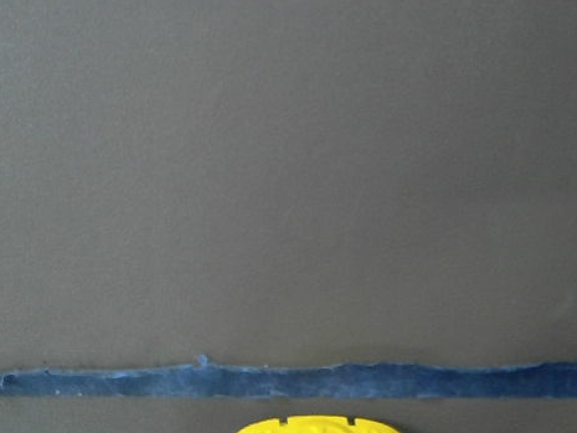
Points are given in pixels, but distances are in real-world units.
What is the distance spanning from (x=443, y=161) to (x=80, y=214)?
100 millimetres

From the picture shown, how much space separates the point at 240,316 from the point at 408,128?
68 millimetres

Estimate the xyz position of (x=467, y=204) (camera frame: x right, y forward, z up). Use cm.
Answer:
(4.8, 15.8, 0.3)

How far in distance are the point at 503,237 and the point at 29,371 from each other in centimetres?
13.5

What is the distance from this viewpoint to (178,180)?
0.156m

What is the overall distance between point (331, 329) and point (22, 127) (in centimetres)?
10.1

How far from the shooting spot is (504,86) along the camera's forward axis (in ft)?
0.515

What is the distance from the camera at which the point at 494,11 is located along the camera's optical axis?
0.156 m

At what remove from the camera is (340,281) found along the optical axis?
15.8cm

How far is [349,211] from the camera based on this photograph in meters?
0.157

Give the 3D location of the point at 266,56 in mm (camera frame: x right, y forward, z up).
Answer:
(-6, 155, 43)

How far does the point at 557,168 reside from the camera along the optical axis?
6.23 inches

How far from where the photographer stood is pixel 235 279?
0.516ft

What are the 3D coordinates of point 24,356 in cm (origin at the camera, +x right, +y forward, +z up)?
(-7.3, 15.7, -3.9)

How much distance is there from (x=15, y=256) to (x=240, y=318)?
0.212 ft

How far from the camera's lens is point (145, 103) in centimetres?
15.5

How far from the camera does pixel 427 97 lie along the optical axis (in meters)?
0.157

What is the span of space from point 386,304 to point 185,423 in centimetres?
6.4
